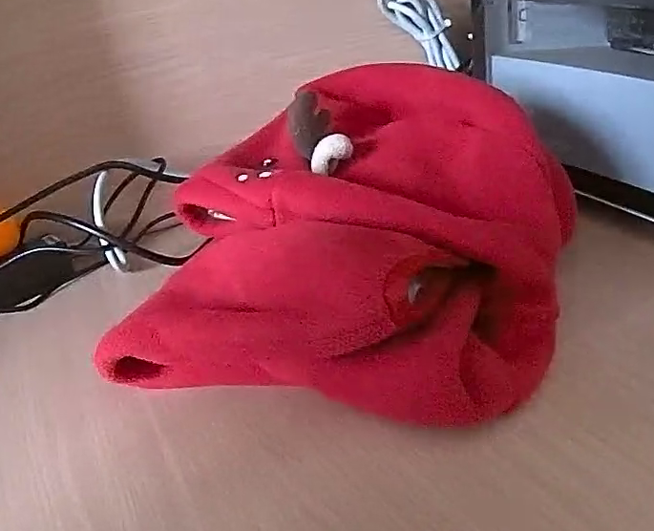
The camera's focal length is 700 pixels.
Now determine: pixel (376, 182) or the garment near (379, 275), which is farther from the camera?
Answer: I think pixel (376, 182).
What's the camera's distance to pixel (340, 112) (cm)?
Answer: Approximately 46.9 centimetres.
How far off is pixel (623, 460) from whoever took this picture (cm)?
Answer: Depth: 28.3 centimetres.
Estimate depth: pixel (451, 331). Answer in cm.
Answer: The depth is 31.8 centimetres.
How much more remote from the camera is pixel (603, 323) than pixel (411, 301) (cm)?
Answer: My estimate is 7.3 centimetres.
Where along the depth axis is pixel (530, 444), counting from the camera (cm)?
Answer: I'd estimate 30.4 centimetres.
